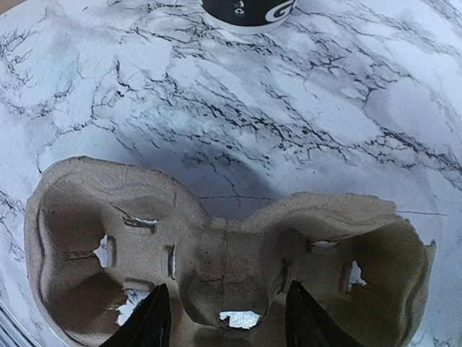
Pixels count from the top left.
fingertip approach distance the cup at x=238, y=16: 85 mm
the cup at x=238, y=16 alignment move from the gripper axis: right by 7 mm; up by 113 mm
